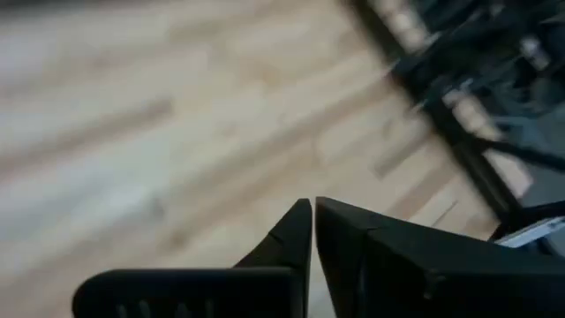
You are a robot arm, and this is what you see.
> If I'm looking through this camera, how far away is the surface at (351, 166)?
Approx. 53.4 cm.
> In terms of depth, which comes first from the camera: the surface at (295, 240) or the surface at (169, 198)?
The surface at (295, 240).
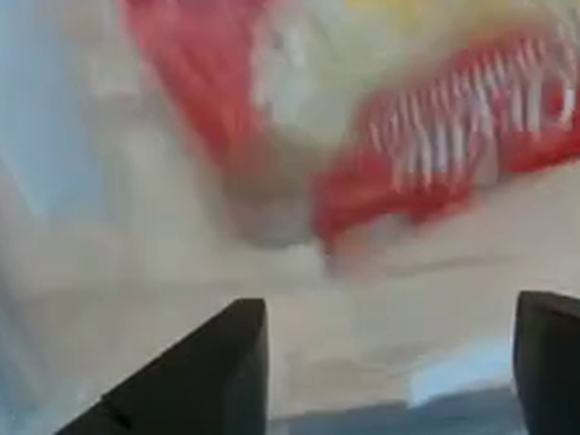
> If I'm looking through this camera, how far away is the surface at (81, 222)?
Approx. 33.2 cm.
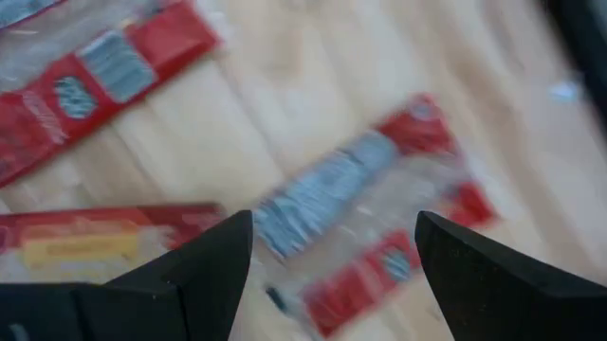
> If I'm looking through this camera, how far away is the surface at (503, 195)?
Approx. 24.7 cm.
